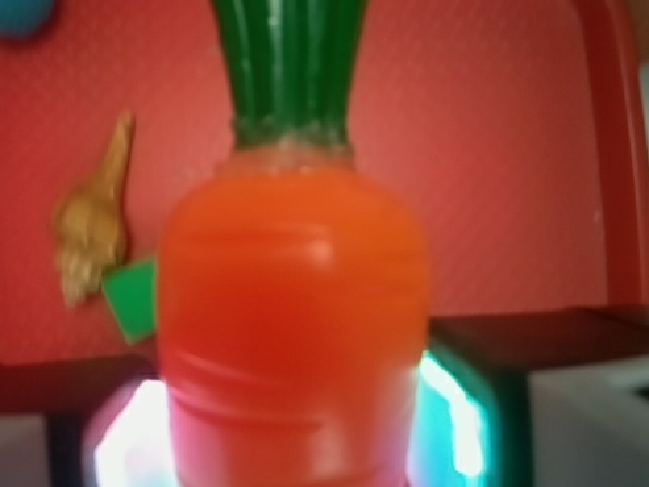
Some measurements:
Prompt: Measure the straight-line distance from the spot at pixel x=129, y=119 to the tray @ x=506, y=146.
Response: 18.3 cm

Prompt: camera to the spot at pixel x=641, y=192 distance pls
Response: 20.8 cm

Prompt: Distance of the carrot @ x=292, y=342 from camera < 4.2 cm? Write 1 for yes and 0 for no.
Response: 0

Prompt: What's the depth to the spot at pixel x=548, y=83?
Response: 22.2 cm

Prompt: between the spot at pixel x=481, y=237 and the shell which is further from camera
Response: the spot at pixel x=481, y=237

